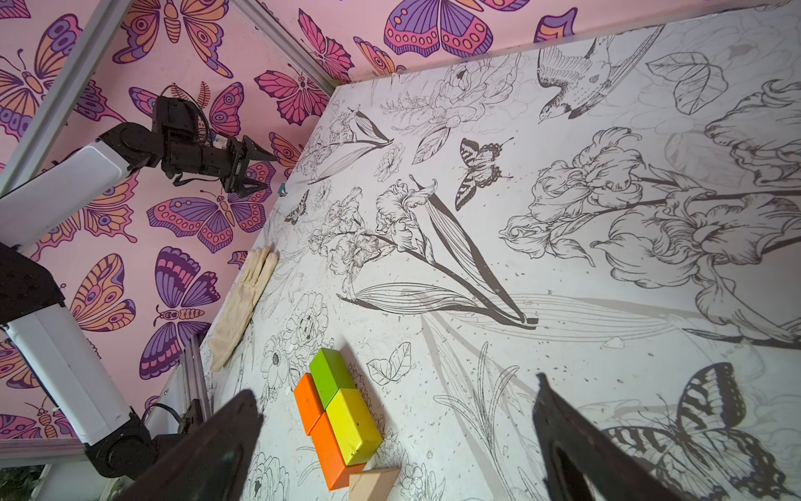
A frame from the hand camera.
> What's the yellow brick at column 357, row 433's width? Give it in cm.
4.1 centimeters
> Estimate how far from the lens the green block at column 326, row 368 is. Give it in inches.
13.1 inches
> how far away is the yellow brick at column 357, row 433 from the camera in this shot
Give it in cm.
27.3 centimeters
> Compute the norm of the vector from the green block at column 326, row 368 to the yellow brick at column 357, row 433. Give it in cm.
8.2 centimeters
